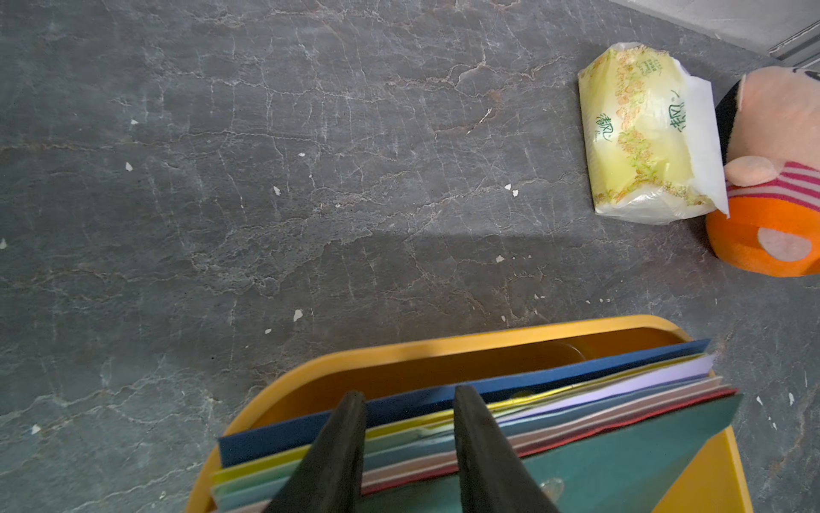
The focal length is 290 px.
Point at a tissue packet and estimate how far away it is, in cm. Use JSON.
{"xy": [642, 133], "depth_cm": 21.8}
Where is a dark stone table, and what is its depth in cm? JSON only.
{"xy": [265, 178], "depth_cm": 16.9}
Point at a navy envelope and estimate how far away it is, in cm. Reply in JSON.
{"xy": [288, 440], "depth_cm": 8.7}
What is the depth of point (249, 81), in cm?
17.7
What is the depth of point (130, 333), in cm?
13.8
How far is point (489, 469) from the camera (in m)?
0.064
